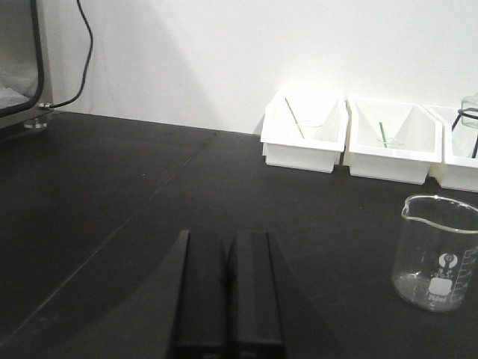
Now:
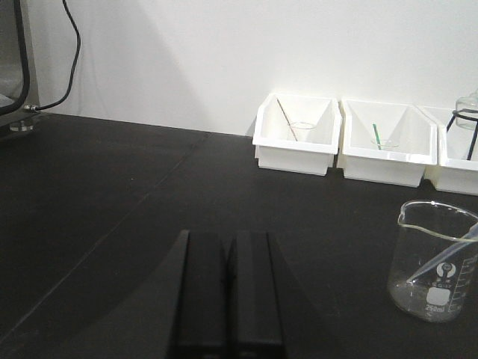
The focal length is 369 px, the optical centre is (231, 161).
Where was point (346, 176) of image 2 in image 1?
[352, 173]
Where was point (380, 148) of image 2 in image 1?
[386, 146]
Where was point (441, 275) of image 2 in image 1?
[443, 266]
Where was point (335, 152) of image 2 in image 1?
[342, 149]
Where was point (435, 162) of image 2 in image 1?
[439, 160]
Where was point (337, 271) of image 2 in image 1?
[343, 263]
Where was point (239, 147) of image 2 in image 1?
[247, 145]
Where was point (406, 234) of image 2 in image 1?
[410, 227]
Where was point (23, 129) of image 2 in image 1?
[37, 126]
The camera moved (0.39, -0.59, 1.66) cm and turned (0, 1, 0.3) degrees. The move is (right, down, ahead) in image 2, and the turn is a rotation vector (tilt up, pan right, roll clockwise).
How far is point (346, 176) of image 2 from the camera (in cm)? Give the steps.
Same point in image 1: (352, 173)
Lens distortion: small
With the camera's turn undone = (352, 173) rotated by (0, -1, -0.3) degrees = (345, 172)
Shift in y = 172 - 176 = -4 px, too small to triangulate
Depth by eye ≈ 70.0 cm
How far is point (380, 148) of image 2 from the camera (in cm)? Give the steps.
Same point in image 1: (386, 146)
Lens distortion: small
With the camera's turn undone = (386, 146) rotated by (0, -1, -0.3) degrees = (378, 145)
Shift in y = 145 - 148 = -3 px, too small to triangulate
Depth by eye ≈ 84.0 cm
